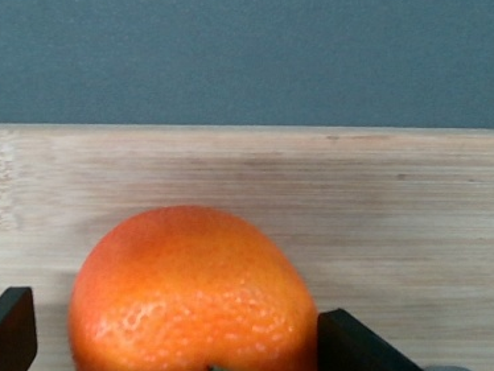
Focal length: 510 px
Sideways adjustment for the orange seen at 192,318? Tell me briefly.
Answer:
My estimate is 0.5 cm right.
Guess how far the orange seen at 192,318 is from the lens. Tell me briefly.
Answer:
I'd say 12.3 cm.
